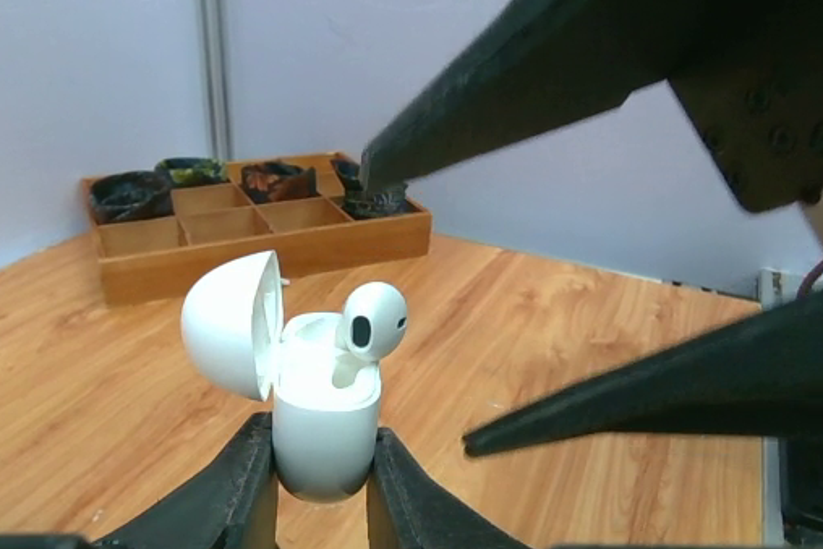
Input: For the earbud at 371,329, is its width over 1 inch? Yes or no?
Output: No.
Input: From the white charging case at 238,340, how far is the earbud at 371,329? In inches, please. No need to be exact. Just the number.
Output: 1
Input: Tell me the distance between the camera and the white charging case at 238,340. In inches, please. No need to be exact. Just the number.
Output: 4
